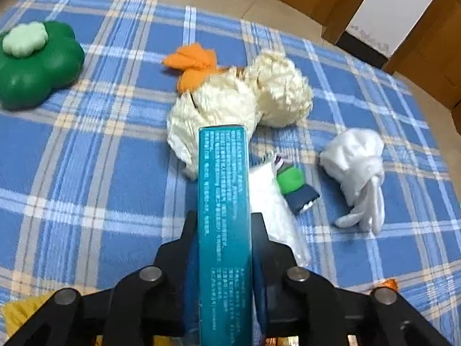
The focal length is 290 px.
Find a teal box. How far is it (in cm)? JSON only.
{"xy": [223, 234], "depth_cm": 10.0}
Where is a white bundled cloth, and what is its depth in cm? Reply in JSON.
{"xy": [360, 171], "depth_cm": 18.5}
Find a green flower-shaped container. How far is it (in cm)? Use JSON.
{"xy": [30, 65], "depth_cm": 16.4}
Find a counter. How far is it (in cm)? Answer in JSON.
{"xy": [47, 174], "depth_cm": 15.3}
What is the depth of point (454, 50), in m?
1.516
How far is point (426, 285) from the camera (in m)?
0.186
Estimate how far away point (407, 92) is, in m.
0.381
